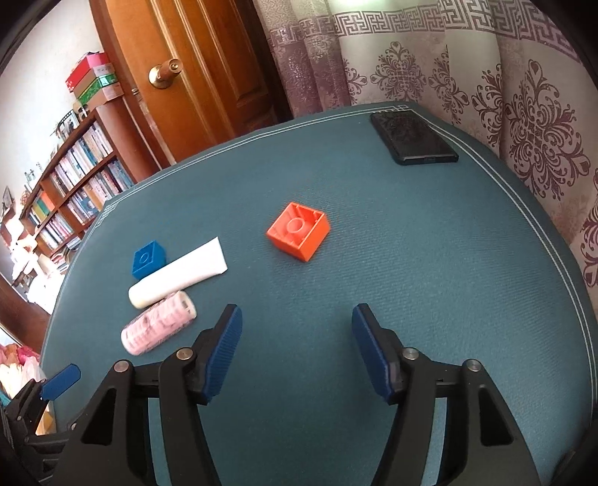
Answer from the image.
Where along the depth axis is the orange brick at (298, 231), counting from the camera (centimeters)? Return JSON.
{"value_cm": 15.6}
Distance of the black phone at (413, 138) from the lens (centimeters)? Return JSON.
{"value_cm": 23.0}
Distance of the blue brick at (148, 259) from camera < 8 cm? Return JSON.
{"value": false}
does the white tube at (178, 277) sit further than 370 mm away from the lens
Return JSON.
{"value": false}
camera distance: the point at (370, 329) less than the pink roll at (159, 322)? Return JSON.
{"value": true}
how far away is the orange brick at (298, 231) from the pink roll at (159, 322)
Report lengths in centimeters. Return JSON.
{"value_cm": 12.4}
